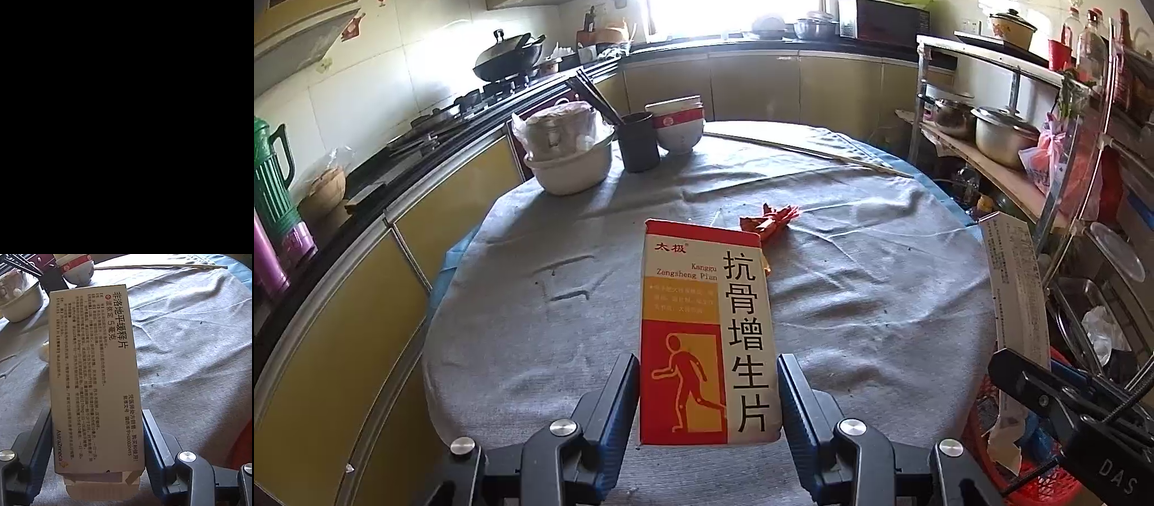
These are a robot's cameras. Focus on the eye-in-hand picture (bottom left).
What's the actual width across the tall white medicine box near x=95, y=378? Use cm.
Looks like 4.5 cm.
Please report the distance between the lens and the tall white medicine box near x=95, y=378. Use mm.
About 111 mm.
